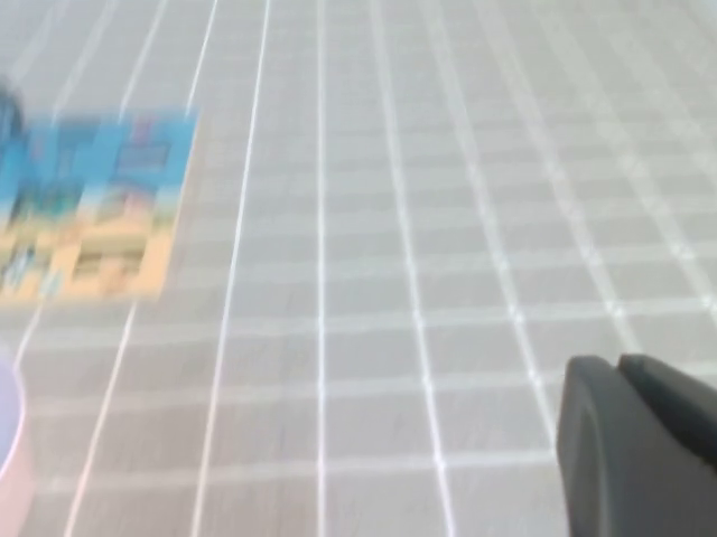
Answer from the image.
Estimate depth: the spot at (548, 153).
43.6 cm
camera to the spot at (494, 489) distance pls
26.3 cm
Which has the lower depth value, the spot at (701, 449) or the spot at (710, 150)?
the spot at (701, 449)
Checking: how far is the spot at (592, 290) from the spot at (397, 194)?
12.9 cm
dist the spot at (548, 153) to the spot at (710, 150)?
10.1 cm
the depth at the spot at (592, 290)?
34.3 cm
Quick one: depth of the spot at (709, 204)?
39.2 cm
